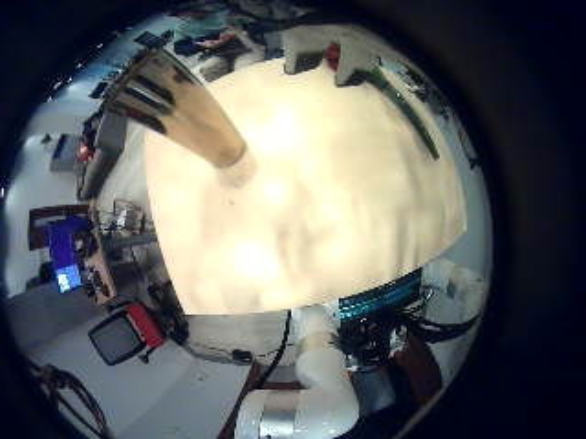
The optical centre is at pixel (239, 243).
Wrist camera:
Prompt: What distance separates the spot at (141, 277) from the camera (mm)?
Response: Around 1636 mm.

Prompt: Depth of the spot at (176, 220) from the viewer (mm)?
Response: Close to 387 mm.

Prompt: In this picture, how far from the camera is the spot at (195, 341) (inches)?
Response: That's 58 in.

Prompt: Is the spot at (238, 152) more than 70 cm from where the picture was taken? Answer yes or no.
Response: no

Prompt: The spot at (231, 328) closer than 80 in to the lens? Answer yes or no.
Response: yes

